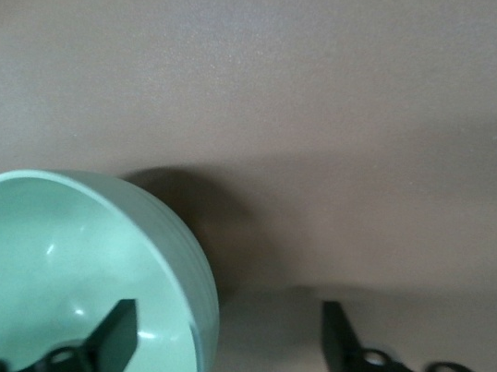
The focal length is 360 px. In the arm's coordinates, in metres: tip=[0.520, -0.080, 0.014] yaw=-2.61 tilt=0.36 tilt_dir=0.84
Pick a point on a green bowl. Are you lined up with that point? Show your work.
Green bowl: at (57, 245)
Where the gripper would land: (232, 312)
Error right in the picture ≈ -0.110 m
Error up in the picture ≈ 0.016 m
Picture right, in the arm's axes = (cos(yaw), sin(yaw)) = (cos(-2.61), sin(-2.61)) = (-0.862, -0.507)
Picture up, in the arm's axes = (-sin(yaw), cos(yaw)) = (0.507, -0.862)
Move = error right × picture right + error up × picture up = -0.110 × (-0.862, -0.507) + 0.016 × (0.507, -0.862) = (0.103, 0.042) m
New position = tip + move = (0.520, -0.080) + (0.103, 0.042) = (0.623, -0.038) m
Distance to move = √(0.103² + 0.042²) = 0.111 m
Lined up (within 0.02 m)? 0.111 ≥ 0.02, so no
